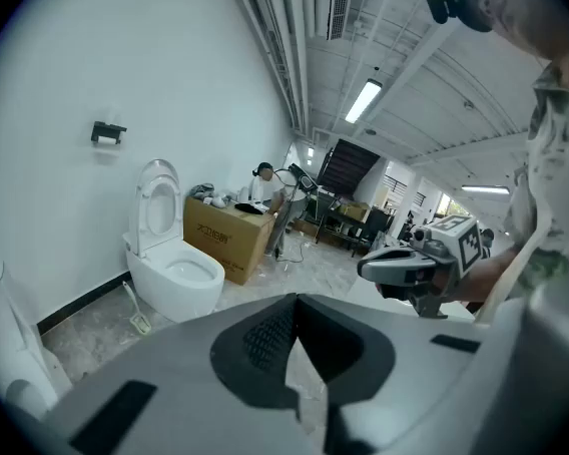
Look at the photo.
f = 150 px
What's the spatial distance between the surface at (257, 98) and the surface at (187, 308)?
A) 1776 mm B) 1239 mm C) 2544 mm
C) 2544 mm
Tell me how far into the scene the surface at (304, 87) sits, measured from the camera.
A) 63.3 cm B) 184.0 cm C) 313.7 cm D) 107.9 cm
B) 184.0 cm
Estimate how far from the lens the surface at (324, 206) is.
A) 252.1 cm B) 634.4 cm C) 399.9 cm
C) 399.9 cm
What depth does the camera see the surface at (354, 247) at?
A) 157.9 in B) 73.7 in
A) 157.9 in
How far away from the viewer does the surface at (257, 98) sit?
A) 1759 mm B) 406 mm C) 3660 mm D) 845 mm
A) 1759 mm
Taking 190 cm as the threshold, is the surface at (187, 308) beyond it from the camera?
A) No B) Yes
A) No
